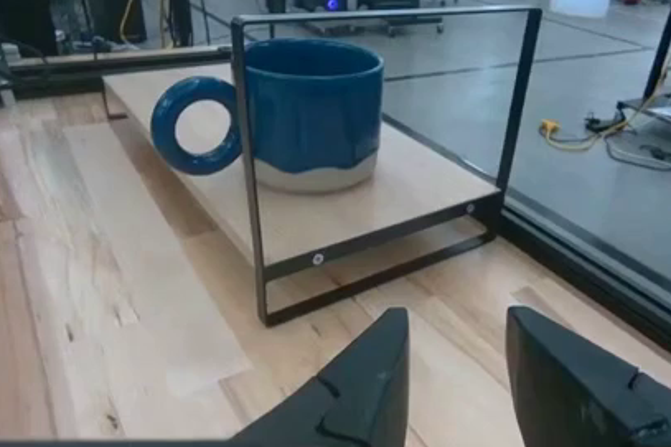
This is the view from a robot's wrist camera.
- camera range to the blue mug: 36.9 cm
- sideways move to the blue mug: Left by 6.2 cm
